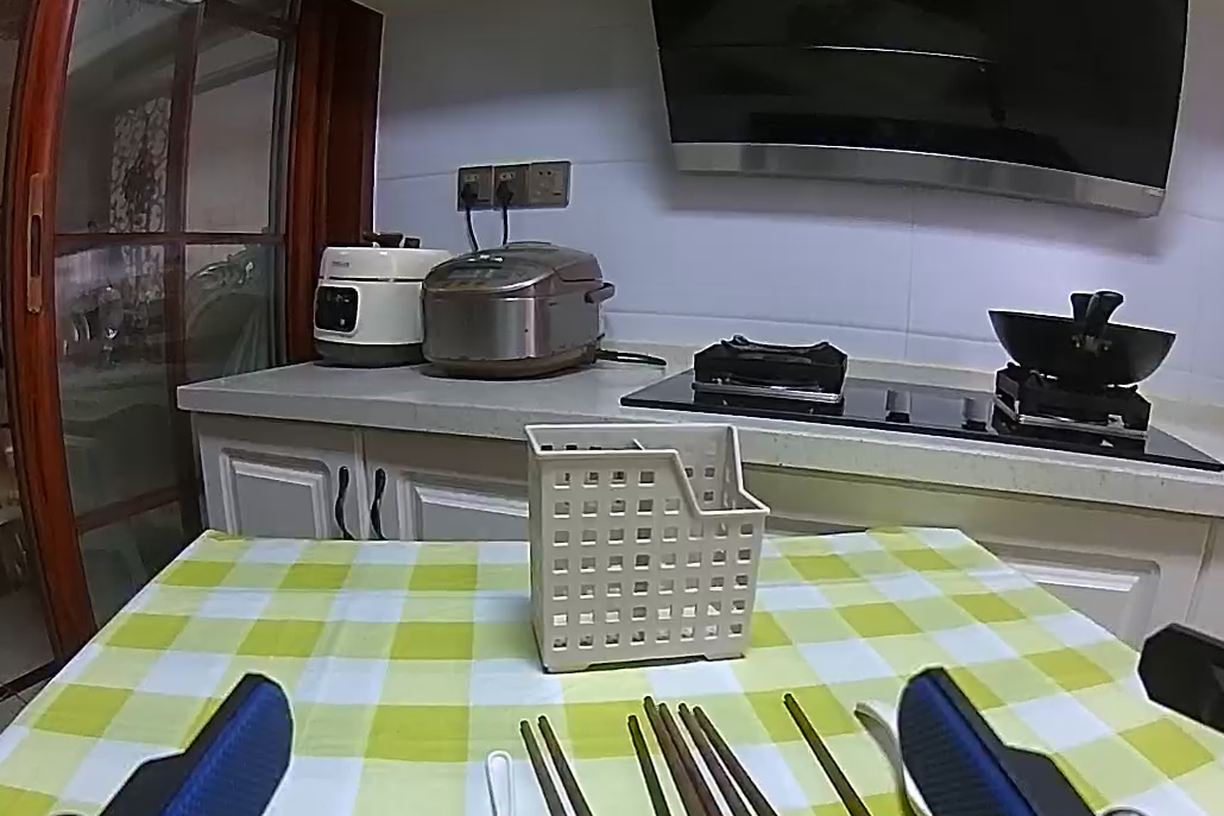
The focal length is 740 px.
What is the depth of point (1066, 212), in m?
1.090
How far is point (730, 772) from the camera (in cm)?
36.6
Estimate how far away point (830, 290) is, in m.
1.290
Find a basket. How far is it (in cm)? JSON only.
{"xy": [642, 525], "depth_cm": 44.9}
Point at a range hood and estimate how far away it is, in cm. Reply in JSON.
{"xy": [958, 6], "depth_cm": 86.9}
